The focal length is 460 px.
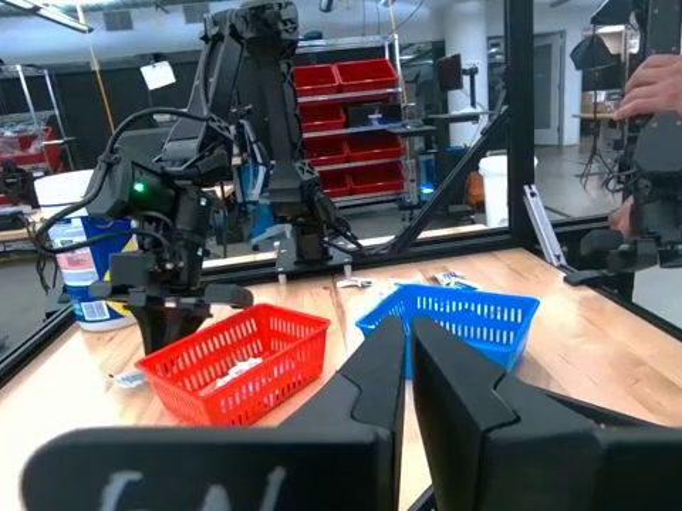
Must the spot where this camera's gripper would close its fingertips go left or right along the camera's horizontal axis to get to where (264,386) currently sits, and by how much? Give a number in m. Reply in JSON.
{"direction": "left", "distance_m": 0.083}

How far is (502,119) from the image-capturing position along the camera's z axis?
0.744 meters

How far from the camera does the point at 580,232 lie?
0.746 meters

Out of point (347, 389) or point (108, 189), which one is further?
point (108, 189)

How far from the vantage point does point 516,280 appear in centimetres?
65.1

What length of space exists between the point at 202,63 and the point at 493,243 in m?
0.535

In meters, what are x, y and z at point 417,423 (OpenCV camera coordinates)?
(0.063, 0.139, 0.375)

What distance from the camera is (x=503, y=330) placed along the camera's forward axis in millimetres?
460

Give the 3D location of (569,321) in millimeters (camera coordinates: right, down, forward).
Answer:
(264, 76, 515)

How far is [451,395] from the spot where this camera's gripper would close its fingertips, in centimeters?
3.7

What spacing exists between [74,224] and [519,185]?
670mm

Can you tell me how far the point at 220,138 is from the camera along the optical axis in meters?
0.544

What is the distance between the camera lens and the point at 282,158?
0.686 m

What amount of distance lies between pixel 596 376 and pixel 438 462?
15.68 inches

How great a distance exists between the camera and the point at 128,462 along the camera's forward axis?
36 mm

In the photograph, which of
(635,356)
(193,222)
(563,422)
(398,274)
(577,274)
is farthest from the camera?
(398,274)

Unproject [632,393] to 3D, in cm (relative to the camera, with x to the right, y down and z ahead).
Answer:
(25.2, 11.9, 37.8)

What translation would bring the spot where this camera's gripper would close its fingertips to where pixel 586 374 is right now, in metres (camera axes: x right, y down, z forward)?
(0.212, 0.091, 0.305)

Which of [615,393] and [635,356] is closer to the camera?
[615,393]

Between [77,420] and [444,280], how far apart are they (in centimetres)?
48.5

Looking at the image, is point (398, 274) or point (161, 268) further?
point (398, 274)

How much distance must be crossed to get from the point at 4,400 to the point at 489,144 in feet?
2.443

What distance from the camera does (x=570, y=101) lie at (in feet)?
11.047

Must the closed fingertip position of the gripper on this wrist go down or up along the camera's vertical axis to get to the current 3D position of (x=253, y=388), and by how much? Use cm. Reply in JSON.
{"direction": "down", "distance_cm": 9.4}

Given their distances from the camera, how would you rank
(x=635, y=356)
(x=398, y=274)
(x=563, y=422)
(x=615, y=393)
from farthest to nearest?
(x=398, y=274) → (x=635, y=356) → (x=615, y=393) → (x=563, y=422)

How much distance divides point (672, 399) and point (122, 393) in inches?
20.73

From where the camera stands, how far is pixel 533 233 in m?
0.779
